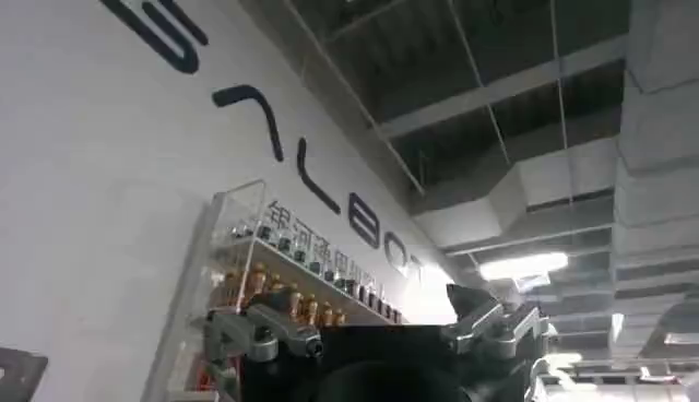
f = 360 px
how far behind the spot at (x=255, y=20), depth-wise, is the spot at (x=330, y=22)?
by 0.34 meters
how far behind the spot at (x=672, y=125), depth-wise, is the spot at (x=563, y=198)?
by 0.67 meters
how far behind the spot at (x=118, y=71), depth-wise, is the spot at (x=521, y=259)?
by 1.47 meters
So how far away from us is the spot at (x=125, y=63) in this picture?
I'd say 0.70 meters.
